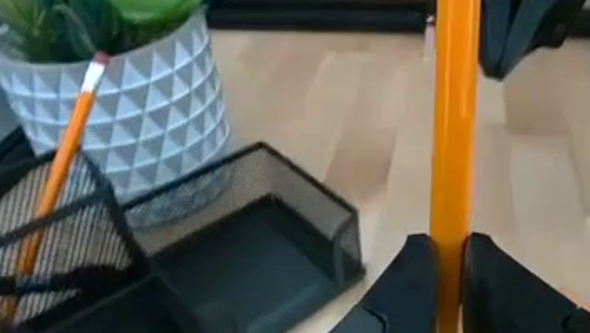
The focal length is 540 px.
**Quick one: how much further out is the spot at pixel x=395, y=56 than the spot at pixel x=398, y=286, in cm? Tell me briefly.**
Roughly 50.2 cm.

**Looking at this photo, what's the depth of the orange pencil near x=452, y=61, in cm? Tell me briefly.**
9.1 cm, roughly.

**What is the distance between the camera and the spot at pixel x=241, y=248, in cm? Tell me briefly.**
Around 36.3 cm.

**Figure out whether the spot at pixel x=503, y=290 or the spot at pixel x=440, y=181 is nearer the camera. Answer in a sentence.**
The closer one is the spot at pixel x=503, y=290.

